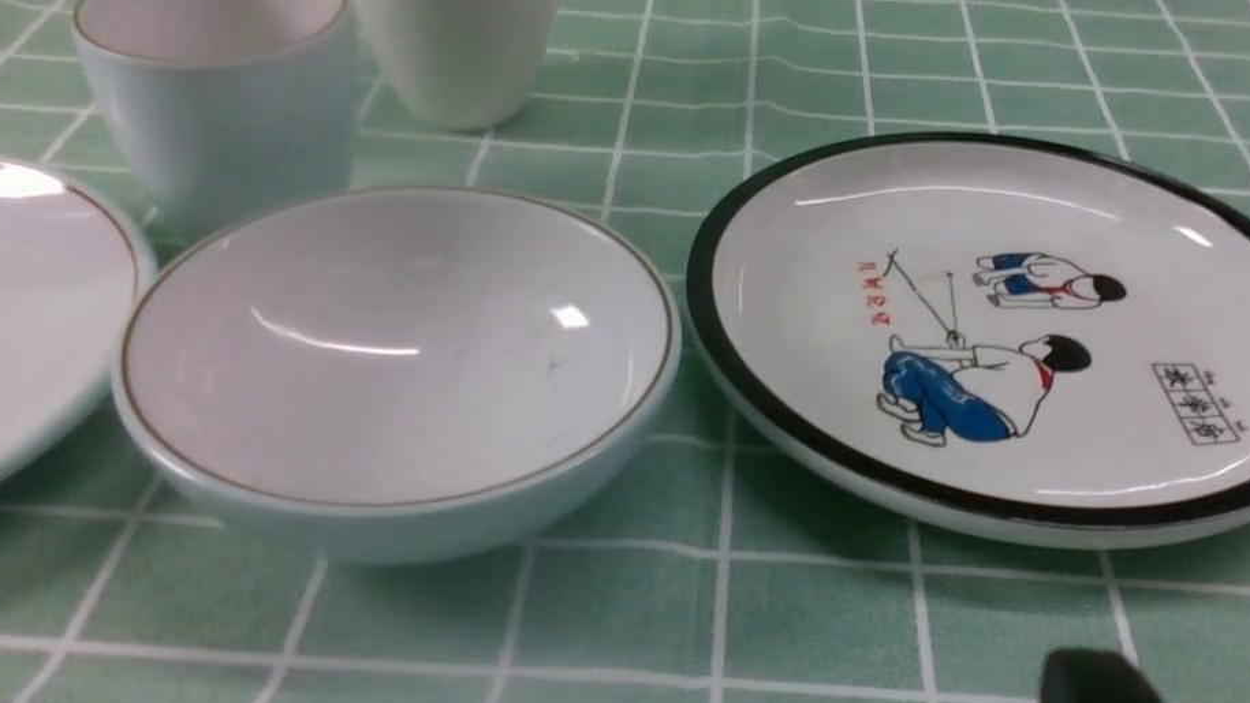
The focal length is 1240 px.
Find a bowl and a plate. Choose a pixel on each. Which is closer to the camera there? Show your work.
Bowl: at (394, 377), depth ≈ 34.5 cm
Plate: at (1019, 336), depth ≈ 38.1 cm
Compare the depths: 34.5 < 38.1
Closer: bowl
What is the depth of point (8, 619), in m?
0.28
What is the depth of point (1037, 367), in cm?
37.1
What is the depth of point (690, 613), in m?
0.30
